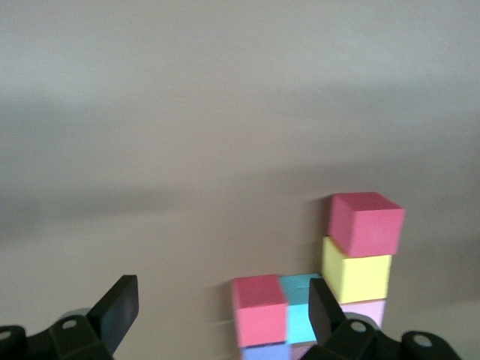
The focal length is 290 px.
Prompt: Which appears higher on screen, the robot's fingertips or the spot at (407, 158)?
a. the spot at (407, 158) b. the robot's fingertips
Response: a

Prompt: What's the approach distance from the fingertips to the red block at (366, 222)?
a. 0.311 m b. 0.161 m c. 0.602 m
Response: b

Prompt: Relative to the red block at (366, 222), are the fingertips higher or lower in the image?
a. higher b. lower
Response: b

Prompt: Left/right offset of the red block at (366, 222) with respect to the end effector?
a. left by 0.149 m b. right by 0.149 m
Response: b

